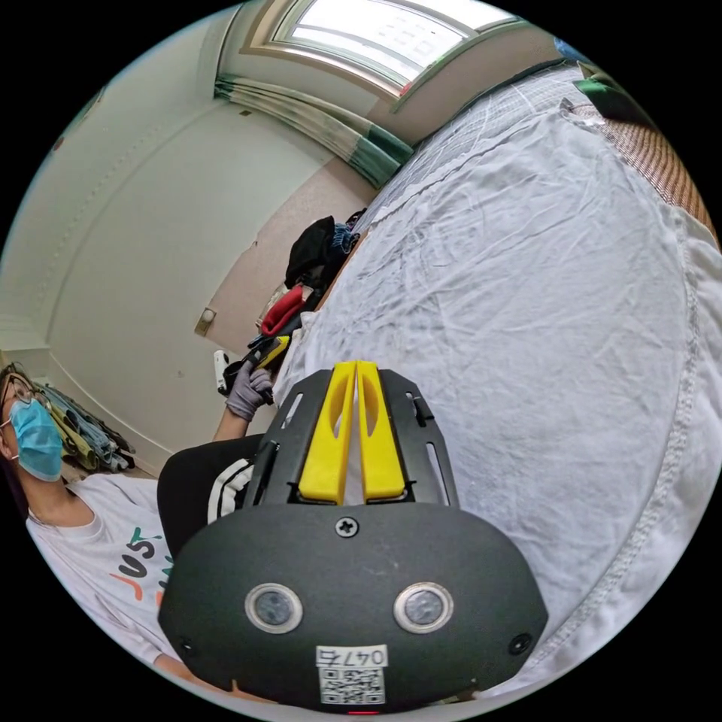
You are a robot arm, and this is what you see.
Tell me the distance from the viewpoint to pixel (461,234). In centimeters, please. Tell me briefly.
The camera is separated from pixel (461,234) by 24.9 cm.
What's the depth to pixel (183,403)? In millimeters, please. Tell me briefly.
Seen from the camera, pixel (183,403) lies at a depth of 1399 mm.
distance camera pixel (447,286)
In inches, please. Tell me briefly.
Pixel (447,286) is at a depth of 9.0 in.
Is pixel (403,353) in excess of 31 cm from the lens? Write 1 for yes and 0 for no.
0
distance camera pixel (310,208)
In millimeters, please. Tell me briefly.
From the lens, pixel (310,208) is about 1753 mm away.
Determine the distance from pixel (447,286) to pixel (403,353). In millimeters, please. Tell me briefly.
The estimated distance from pixel (403,353) to pixel (447,286) is 96 mm.
